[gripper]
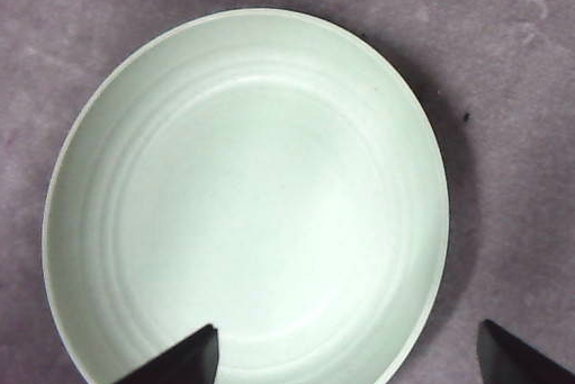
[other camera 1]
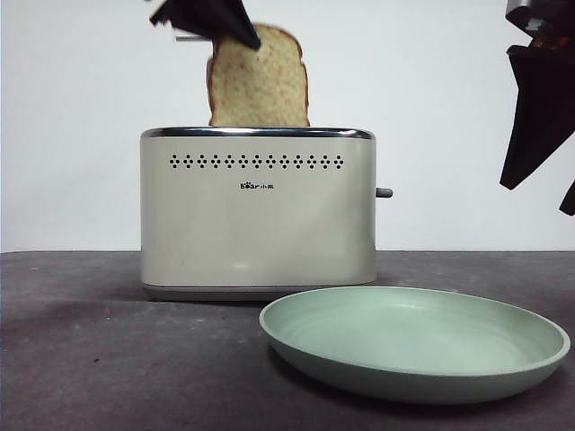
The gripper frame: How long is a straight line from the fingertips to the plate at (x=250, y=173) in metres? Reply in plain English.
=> The separation between the fingertips and the plate at (x=250, y=173) measures 0.151 m.
